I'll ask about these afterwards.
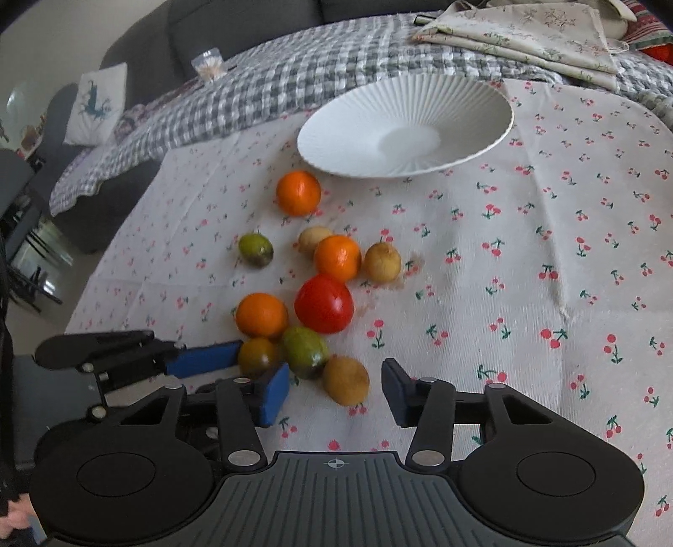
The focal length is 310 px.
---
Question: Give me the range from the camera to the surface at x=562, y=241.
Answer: 7.2 in

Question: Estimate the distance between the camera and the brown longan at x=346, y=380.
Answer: 6.6 in

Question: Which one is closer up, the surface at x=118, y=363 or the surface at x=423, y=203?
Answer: The surface at x=118, y=363

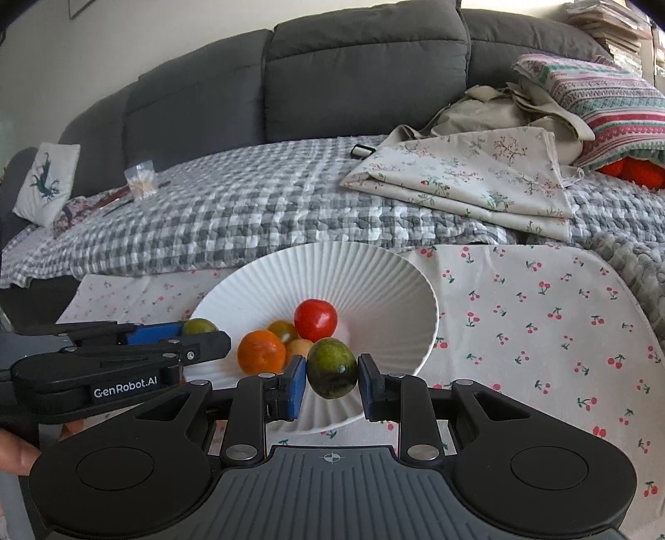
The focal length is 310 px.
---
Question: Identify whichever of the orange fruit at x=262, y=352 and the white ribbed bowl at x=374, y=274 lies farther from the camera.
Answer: The white ribbed bowl

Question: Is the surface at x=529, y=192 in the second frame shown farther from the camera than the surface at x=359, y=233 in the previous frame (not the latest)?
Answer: Yes

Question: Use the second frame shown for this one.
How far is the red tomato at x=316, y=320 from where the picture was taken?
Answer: 10.0 in

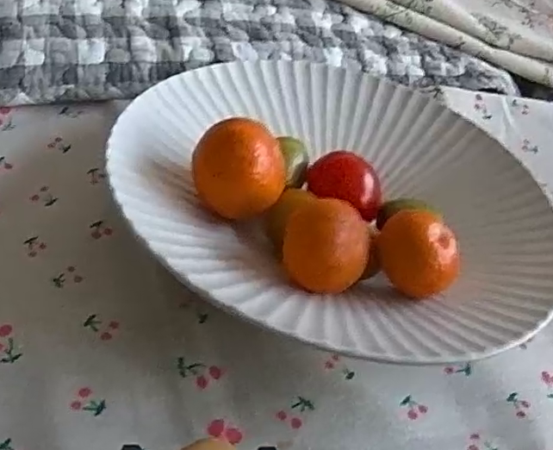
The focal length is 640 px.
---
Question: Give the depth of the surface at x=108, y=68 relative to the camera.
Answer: 14.0 in

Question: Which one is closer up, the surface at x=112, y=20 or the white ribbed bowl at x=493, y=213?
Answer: The white ribbed bowl at x=493, y=213

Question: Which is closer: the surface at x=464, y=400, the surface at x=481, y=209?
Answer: The surface at x=464, y=400

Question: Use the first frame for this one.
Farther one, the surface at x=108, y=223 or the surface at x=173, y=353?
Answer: The surface at x=108, y=223

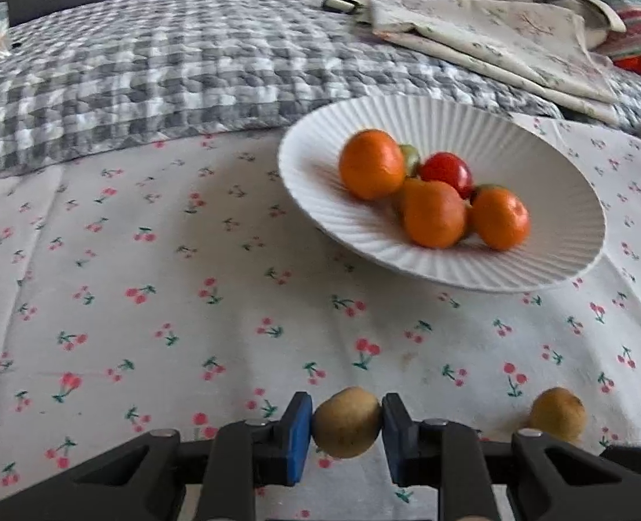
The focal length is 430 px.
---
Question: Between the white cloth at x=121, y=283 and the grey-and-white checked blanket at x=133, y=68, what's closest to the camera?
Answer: The white cloth

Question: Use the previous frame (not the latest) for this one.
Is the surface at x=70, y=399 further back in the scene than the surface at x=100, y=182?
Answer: No

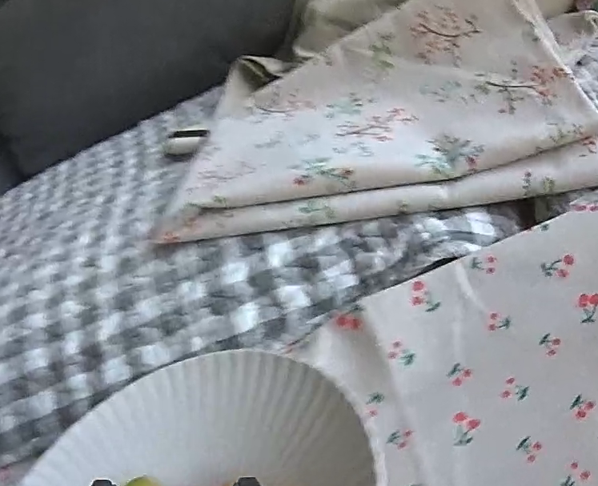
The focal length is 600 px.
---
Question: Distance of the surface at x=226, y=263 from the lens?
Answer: 14.9 in

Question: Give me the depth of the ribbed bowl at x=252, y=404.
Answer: 11.4 in

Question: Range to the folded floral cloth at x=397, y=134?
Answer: 16.1 in

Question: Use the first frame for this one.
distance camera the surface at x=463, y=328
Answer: 7.0 in

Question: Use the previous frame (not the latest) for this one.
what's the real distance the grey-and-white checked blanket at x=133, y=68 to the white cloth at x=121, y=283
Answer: 8.4 in

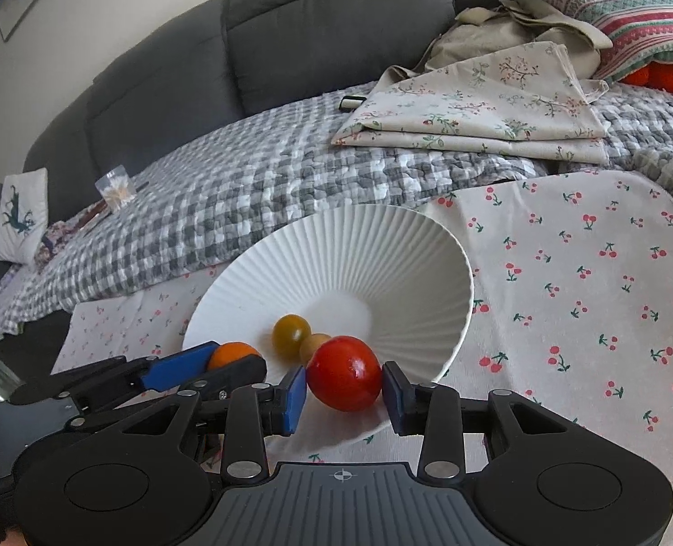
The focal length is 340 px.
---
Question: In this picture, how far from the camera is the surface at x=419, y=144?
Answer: 12.8 in

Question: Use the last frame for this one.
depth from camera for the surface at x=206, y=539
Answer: 1.4 in

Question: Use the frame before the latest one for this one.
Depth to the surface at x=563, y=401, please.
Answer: 9.6 in

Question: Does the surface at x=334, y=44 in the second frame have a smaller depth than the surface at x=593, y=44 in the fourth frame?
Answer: No

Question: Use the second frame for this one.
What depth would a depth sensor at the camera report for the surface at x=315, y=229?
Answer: 14.5 in

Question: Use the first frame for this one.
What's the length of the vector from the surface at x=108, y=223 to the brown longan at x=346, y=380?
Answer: 41.6 in

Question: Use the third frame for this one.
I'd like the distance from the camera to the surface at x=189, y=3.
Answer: 15.4 in

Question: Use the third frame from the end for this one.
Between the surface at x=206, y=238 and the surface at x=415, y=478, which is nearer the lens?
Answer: The surface at x=415, y=478

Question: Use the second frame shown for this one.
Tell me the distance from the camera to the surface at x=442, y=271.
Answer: 11.9 in

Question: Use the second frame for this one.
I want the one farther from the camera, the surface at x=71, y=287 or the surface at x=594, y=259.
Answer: The surface at x=71, y=287

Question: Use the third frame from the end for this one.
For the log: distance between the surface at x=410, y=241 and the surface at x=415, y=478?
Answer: 6.4 in

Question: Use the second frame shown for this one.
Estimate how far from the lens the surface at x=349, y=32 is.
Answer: 25.0 in

